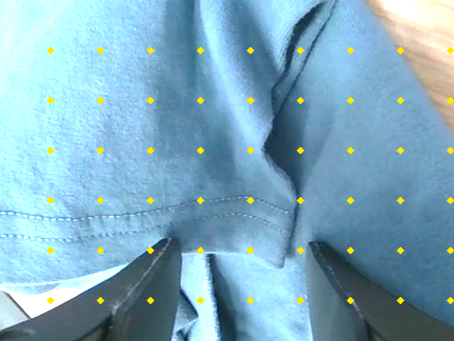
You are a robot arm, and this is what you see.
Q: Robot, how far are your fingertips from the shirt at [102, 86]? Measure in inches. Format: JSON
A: {"estimate_in": 2.5}
